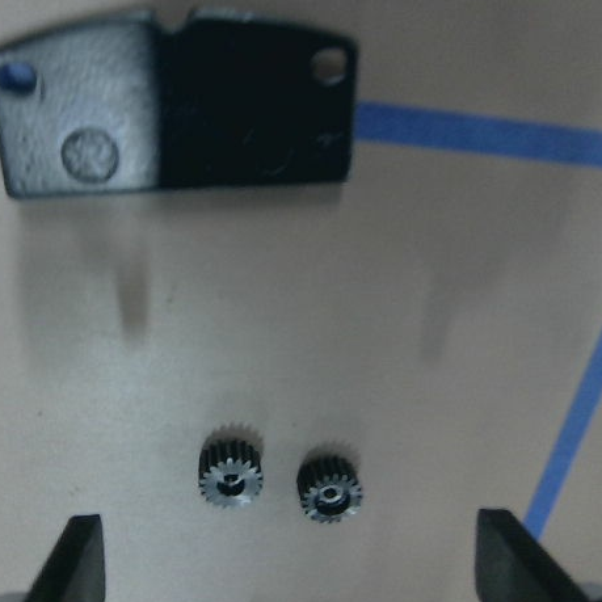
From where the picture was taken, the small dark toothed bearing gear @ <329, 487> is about 21.0 centimeters away.
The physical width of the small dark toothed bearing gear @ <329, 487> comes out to 2.0 centimeters.
